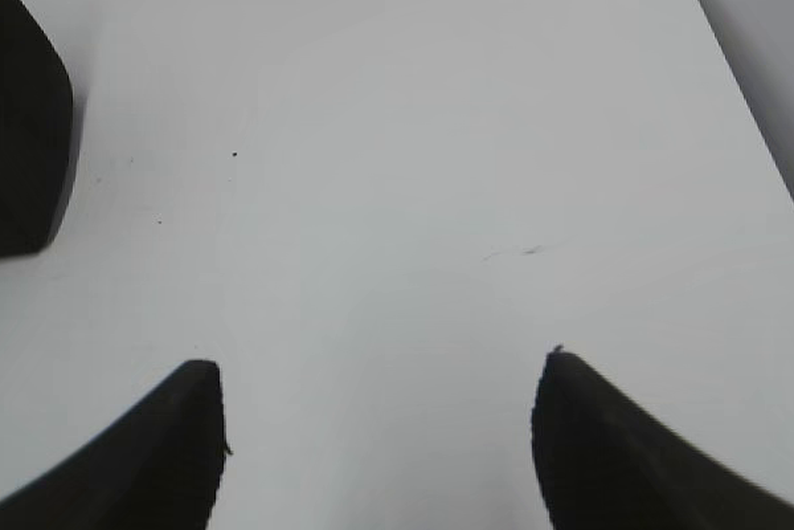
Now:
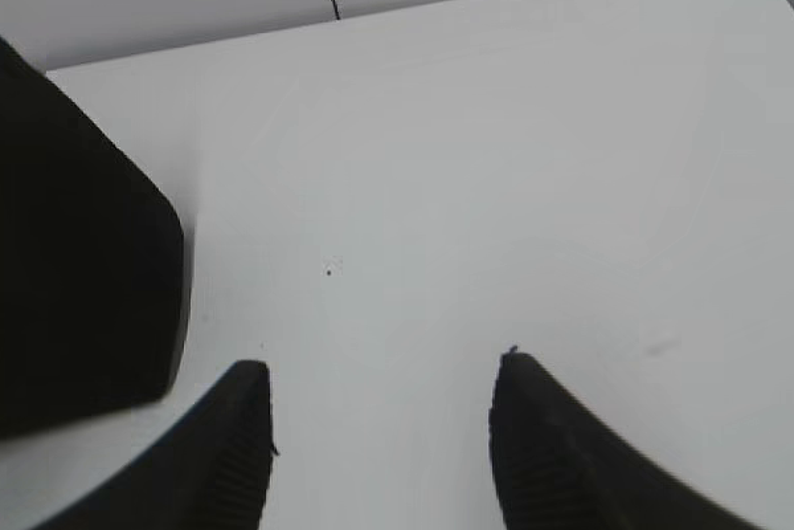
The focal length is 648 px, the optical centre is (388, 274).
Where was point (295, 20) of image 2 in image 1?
out of view
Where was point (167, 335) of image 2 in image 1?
[51, 192]
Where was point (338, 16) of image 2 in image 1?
out of view
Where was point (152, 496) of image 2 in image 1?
on the gripper
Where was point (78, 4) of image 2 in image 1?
out of view
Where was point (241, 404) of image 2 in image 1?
on the gripper
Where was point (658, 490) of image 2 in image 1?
on the gripper
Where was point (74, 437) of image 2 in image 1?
out of view
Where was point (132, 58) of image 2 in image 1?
out of view
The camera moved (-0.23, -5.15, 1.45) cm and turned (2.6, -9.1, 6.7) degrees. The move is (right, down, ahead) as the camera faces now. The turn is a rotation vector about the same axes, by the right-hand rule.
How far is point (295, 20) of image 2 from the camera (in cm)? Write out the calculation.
In image 1: out of view, so can't triangulate
Depth by eye ≈ 63.4 cm
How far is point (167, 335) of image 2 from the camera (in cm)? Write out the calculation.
In image 1: (51, 192)
Lens distortion: small
Corrected for the turn = (51, 192) rotated by (-2.6, 9.1, -6.7) degrees = (168, 257)
Shift in y = 257 − 335 = -78 px
Pixels from centre = 257 − 274 = -17 px
Depth = (focal length × move down − pixels from centre × move ahead) ÷ shift = (648 × (-5.15) − (-17) × 1.45) ÷ (-78) = (-3337.2 − (-24.65)) ÷ (-78) = -3312.55 ÷ (-78) = 42.5 cm
